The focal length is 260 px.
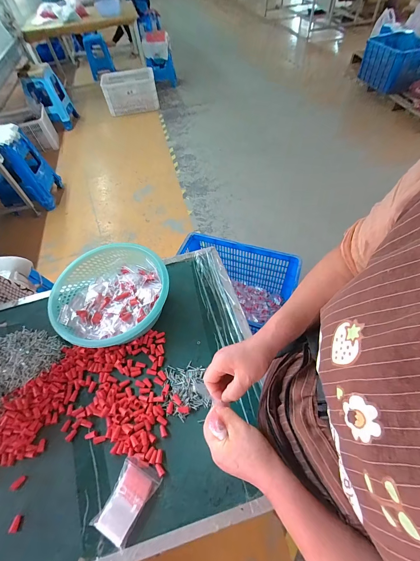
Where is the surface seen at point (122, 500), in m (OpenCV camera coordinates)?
(-0.153, 0.385, 0.450)

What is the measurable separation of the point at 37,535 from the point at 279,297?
4.393 ft

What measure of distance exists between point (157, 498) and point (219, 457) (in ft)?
0.736

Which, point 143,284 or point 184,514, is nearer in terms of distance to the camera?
point 184,514

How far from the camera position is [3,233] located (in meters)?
2.022

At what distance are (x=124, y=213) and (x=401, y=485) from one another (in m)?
2.204

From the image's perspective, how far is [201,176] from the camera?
236.4 cm

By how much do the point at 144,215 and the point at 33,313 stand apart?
1496mm

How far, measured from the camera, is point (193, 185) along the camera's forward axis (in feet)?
7.393

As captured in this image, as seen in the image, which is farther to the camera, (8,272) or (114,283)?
(8,272)

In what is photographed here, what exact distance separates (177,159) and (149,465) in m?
2.481

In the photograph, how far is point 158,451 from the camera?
496mm

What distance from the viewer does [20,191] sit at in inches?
78.51

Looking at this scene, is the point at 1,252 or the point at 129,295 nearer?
the point at 129,295

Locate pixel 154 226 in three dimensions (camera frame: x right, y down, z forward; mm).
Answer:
(-421, -407, 1947)

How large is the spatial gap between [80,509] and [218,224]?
175.1cm

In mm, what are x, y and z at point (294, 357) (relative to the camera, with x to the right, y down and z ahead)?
(126, 115, 385)

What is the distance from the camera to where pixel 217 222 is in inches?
77.96

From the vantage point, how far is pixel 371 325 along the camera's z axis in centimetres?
21.7

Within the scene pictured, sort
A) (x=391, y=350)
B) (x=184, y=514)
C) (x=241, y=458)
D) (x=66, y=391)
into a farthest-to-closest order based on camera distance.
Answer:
1. (x=66, y=391)
2. (x=184, y=514)
3. (x=241, y=458)
4. (x=391, y=350)

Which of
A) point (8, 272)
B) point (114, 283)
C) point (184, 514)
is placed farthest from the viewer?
point (8, 272)

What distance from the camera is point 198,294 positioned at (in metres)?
0.700

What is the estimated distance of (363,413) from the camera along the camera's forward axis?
199 mm
